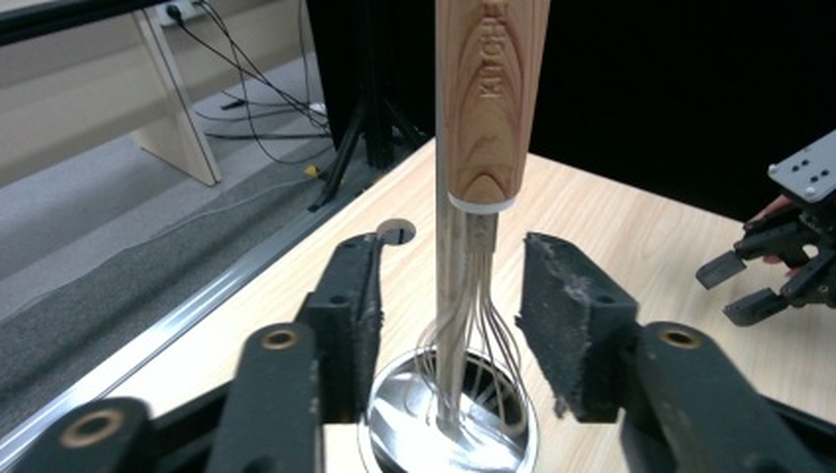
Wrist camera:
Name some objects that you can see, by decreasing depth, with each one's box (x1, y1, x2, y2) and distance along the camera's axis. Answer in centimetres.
black tripod stand: [310, 0, 422, 211], 161.8 cm
metal cup: [359, 349, 538, 473], 35.1 cm

